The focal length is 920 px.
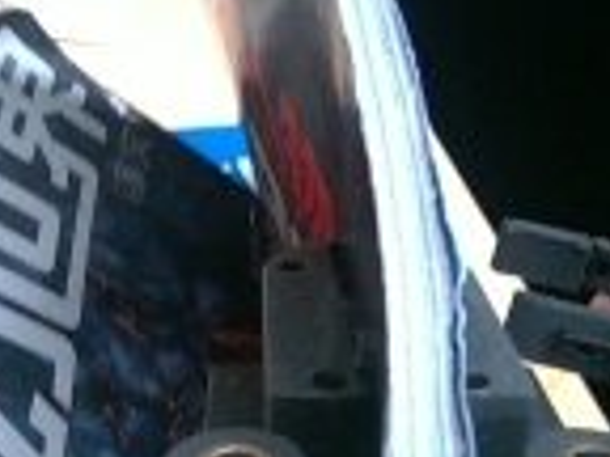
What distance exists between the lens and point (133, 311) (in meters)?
0.229

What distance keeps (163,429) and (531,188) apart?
1.148 meters

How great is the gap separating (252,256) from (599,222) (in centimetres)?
105.1

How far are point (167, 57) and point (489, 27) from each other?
3.245 ft

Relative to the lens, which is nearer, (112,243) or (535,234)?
(112,243)

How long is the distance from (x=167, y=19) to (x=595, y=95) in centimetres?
93.0

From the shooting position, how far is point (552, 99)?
1.281 meters

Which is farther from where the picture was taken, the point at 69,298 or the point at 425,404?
the point at 69,298

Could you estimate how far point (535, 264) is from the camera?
414mm

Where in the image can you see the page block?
(417, 294)

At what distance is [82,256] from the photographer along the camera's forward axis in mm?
226

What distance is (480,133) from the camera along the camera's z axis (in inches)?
52.90

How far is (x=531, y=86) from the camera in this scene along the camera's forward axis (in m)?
1.299

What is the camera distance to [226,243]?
0.908ft

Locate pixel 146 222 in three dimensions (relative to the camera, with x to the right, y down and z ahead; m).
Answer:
(-0.044, -0.002, 0.253)

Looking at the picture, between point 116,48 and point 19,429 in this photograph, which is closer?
point 19,429

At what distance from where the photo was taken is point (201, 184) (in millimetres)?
282

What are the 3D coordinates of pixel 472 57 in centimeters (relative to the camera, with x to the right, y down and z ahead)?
(23.9, -24.6, 134.8)
